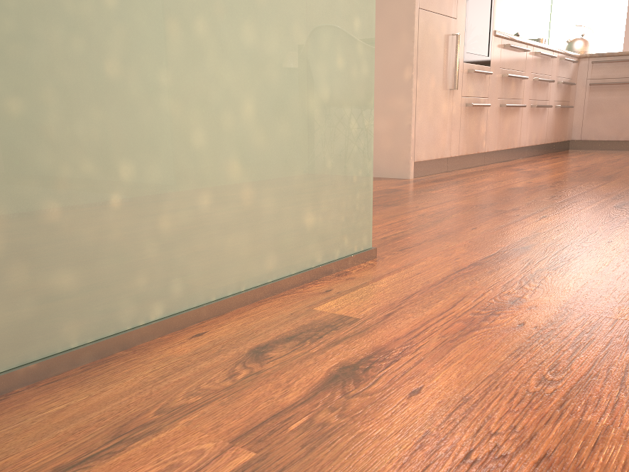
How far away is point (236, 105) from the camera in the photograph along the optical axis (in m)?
1.14

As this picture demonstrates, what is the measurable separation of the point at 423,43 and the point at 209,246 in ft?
9.12

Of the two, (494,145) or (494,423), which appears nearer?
(494,423)

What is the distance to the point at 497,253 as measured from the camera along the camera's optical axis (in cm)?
164

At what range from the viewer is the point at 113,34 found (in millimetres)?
921

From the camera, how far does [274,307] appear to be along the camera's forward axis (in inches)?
46.6

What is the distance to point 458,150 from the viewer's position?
4.12m

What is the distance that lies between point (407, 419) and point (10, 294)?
54cm

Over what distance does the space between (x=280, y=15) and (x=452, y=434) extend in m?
0.85

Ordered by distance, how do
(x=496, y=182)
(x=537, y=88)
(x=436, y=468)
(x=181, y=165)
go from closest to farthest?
1. (x=436, y=468)
2. (x=181, y=165)
3. (x=496, y=182)
4. (x=537, y=88)

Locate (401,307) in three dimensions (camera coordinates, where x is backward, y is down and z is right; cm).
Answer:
(-118, 14, 16)

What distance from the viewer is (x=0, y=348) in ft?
2.67

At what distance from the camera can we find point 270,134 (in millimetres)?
1225

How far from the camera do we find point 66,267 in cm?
88

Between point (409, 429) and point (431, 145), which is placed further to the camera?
point (431, 145)

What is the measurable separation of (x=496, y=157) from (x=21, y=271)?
4.34 m

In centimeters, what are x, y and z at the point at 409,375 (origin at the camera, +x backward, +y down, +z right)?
(-86, 19, 13)

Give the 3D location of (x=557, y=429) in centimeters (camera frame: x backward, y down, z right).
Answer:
(-71, 22, 28)

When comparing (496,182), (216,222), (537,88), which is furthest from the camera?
(537,88)

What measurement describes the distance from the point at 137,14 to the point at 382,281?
72 centimetres

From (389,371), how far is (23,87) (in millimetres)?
613

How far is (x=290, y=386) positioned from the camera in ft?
2.72

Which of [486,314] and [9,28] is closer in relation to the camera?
[9,28]
